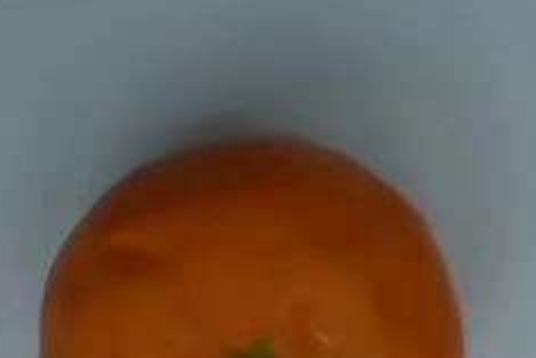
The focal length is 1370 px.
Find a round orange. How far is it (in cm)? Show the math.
Position in the image: (252, 354)
Endpoints: (41, 355), (460, 355)
Apparent size = 460 − 41 = 419 px
True size ≈ 6.6 cm
Depth = focal length × true size ÷ apparent size = 1370 × 6.6 ÷ 419 = 21.6 cm
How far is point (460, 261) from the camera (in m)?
0.263
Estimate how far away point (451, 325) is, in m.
0.222
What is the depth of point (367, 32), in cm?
25.9
